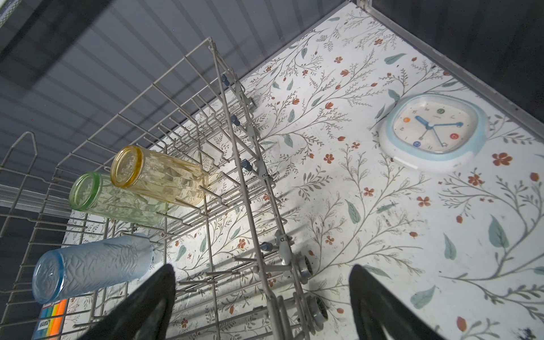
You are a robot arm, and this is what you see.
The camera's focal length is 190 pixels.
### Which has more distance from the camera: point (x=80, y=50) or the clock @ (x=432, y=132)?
Point (x=80, y=50)

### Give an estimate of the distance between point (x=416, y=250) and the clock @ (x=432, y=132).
14.0 cm

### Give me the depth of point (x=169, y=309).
8.3 cm

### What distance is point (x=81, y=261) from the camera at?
28.8 cm

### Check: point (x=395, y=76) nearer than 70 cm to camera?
Yes

